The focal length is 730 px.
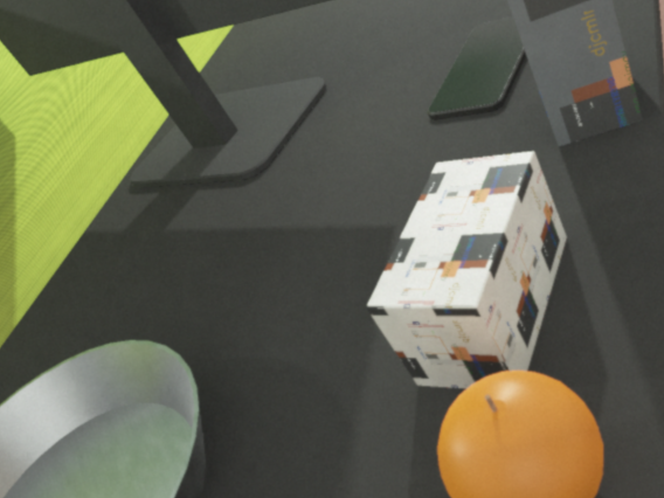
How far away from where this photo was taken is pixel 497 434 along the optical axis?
1.017 ft

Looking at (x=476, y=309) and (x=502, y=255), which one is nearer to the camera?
(x=476, y=309)

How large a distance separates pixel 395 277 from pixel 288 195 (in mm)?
300

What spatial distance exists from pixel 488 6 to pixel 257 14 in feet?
0.861

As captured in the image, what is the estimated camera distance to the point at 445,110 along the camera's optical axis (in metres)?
0.653

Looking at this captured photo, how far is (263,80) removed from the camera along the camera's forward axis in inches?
36.82

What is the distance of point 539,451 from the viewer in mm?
302

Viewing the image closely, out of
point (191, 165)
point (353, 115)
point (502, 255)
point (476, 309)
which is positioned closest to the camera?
point (476, 309)

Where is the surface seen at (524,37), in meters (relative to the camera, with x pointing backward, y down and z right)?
(-0.496, -0.146, 0.133)

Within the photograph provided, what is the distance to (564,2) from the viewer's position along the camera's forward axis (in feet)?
1.560

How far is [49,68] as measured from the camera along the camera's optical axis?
0.915 metres

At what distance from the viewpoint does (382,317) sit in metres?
0.405

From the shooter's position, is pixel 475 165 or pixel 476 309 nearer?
pixel 476 309

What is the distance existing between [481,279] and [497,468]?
10.5cm

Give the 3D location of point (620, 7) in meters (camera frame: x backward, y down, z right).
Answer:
(-0.657, -0.223, 0.265)

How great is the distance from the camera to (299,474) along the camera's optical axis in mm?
440

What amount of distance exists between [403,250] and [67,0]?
0.566 m
